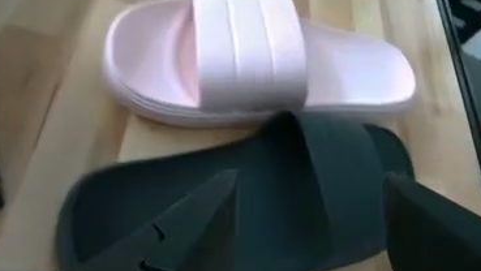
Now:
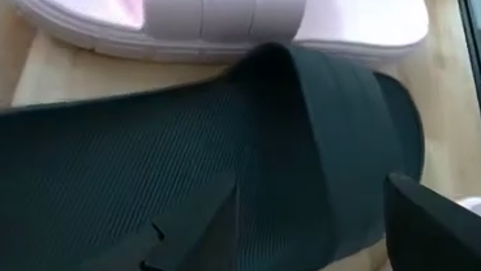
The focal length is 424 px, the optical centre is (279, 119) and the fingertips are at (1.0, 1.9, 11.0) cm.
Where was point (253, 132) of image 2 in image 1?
[276, 173]
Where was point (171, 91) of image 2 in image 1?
[218, 148]
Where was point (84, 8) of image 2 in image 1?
[159, 96]
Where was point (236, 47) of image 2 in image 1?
[261, 114]
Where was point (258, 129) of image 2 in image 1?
[280, 171]
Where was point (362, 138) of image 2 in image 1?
[354, 174]
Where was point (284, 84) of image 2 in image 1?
[295, 138]
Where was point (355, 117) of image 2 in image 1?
[348, 159]
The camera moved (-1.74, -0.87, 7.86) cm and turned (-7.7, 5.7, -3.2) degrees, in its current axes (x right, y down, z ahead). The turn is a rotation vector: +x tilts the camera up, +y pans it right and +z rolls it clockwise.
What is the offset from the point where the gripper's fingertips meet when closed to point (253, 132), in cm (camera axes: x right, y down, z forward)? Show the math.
Match in image 1: (276, 173)
Lens distortion: small
Corrected for the turn = (276, 173) rotated by (7.7, -5.7, 3.2) degrees = (232, 114)
Shift in x = 232 - 253 = -21 px
Pixels from centre = 232 - 279 = -47 px
Depth = (focal length × move right - pixels from centre × move ahead) / shift = (424 × (-1.74) - (-47) × 7.86) / (-21) = (-737.76 - (-369.42)) / (-21) = -368.34 / (-21) = 17.5 cm
Right of the camera = (x - centre x) × depth / focal length = (253 - 279) × 17.5 / 424 = -1.1 cm
Down from the camera = (y - centre y) × depth / focal length = (132 - 119) × 17.5 / 424 = 0.5 cm
Offset = (right, down, depth) - fingertips = (-1.1, 0.5, 17.5) - (1.0, 1.9, 11.0) = (-2.1, -1.4, 6.5) cm
Is that point where the fingertips would close? no
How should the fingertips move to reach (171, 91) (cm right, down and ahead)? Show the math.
Match in image 1: (218, 148)
Lens distortion: small
Corrected for the turn = (218, 148) rotated by (7.7, -5.7, 3.2) degrees = (174, 86)
Shift in y = 86 - 91 = -5 px, too small to triangulate
Depth by eye ≈ 17.9 cm
Right of the camera = (x - centre x) × depth / focal length = (171 - 279) × 17.9 / 424 = -4.6 cm
Down from the camera = (y - centre y) × depth / focal length = (91 - 119) × 17.9 / 424 = -1.2 cm
Offset = (right, down, depth) - fingertips = (-4.6, -1.2, 17.9) - (1.0, 1.9, 11.0) = (-5.6, -3.1, 6.9) cm
Is that point where the fingertips would close? no
